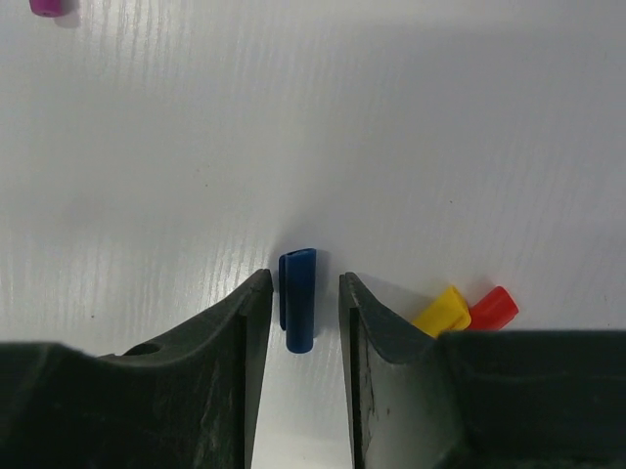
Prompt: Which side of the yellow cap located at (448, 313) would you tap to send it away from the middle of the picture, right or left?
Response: left

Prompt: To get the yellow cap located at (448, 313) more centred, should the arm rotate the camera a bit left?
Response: no

